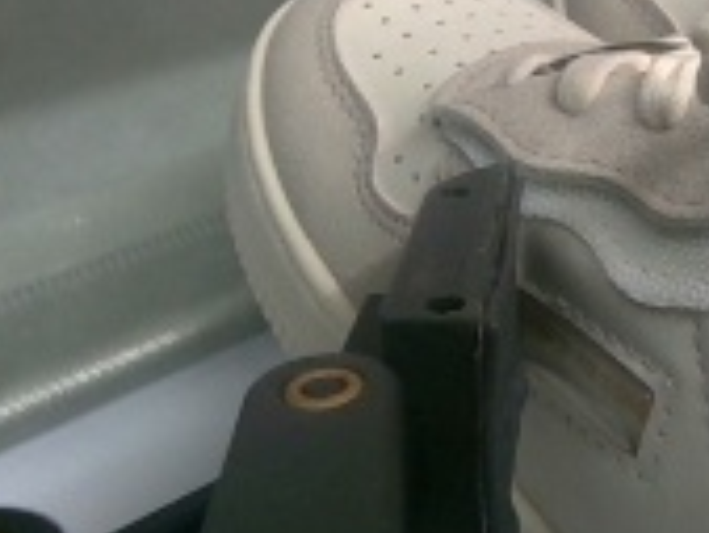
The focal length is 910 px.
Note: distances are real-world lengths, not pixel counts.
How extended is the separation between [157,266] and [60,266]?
18mm

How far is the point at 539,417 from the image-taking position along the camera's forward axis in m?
0.101

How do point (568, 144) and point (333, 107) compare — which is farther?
point (333, 107)

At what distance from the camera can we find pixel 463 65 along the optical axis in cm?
13.6

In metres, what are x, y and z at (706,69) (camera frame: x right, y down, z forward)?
(0.038, -0.022, 0.094)

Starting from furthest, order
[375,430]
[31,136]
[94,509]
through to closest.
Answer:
1. [31,136]
2. [94,509]
3. [375,430]

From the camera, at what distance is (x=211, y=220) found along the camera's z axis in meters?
0.203

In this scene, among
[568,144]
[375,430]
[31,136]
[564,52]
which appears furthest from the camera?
[31,136]

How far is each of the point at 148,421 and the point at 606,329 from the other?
110 millimetres

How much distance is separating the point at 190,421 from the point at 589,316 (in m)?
0.104

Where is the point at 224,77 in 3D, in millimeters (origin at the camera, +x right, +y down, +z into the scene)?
(-30, -46, 228)

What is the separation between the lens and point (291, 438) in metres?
0.070

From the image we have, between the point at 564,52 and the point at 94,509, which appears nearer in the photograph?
the point at 564,52

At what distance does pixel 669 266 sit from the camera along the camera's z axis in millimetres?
88

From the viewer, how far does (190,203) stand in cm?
20.5

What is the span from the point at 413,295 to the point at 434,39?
6.9 cm

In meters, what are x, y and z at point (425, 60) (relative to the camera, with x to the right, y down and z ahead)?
(0.011, -0.031, 0.137)

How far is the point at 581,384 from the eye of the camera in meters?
0.096

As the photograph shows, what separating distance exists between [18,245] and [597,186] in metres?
0.136

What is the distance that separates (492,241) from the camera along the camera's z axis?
0.089m

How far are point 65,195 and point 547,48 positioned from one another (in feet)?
0.374

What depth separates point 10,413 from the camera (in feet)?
0.576

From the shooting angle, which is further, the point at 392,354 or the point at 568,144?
the point at 568,144
